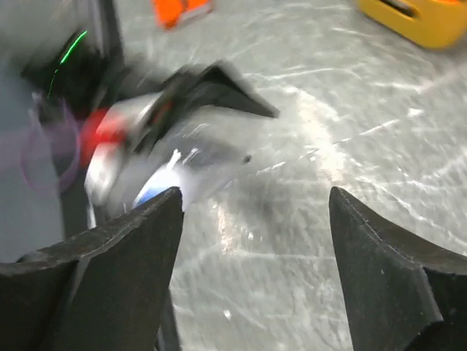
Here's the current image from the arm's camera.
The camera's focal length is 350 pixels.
How far are the gripper fingertips from the bottle near (190,164)? Use inches. Just the number.
4.2

